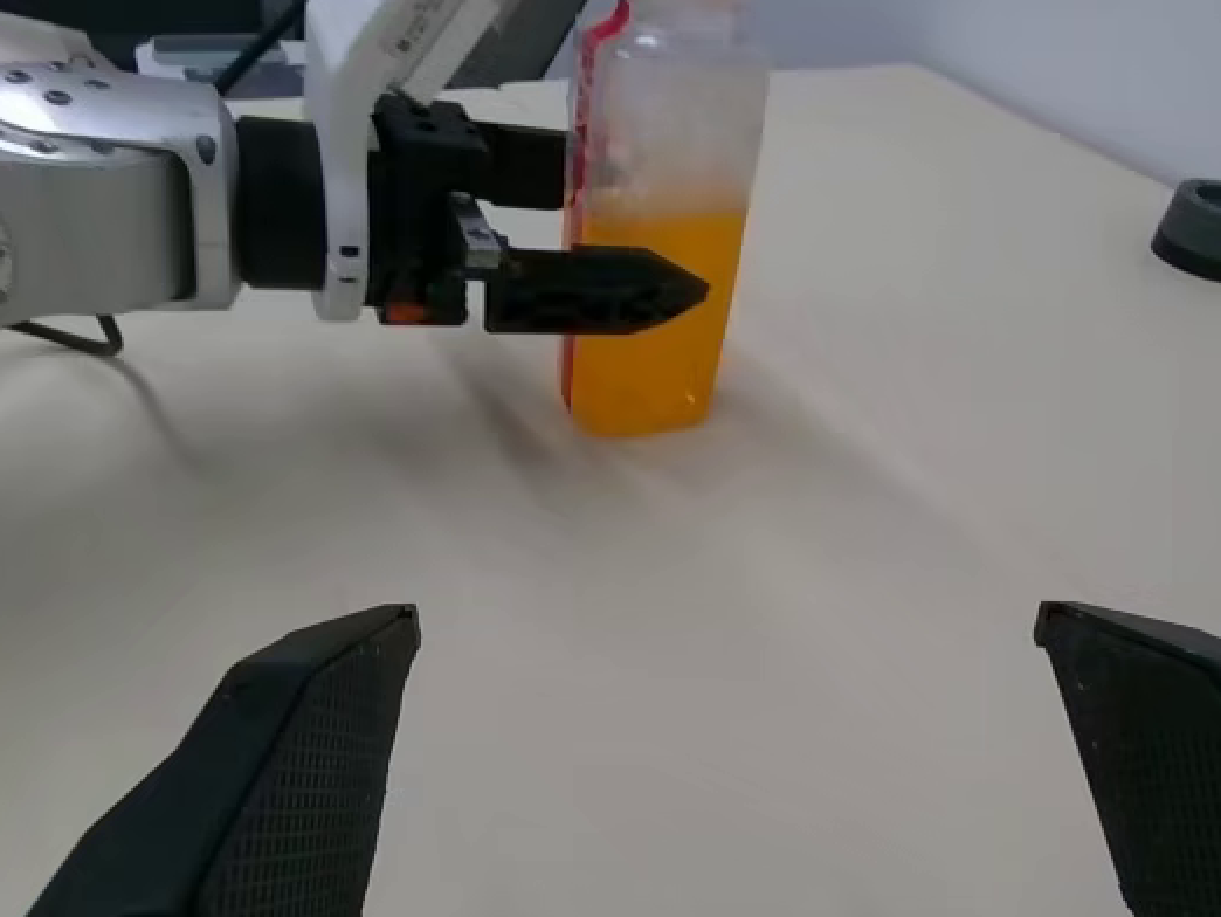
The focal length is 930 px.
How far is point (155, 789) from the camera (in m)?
0.064
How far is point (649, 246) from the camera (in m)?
0.302
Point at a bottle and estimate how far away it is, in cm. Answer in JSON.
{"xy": [672, 83], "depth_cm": 26.6}
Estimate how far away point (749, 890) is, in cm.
21.7
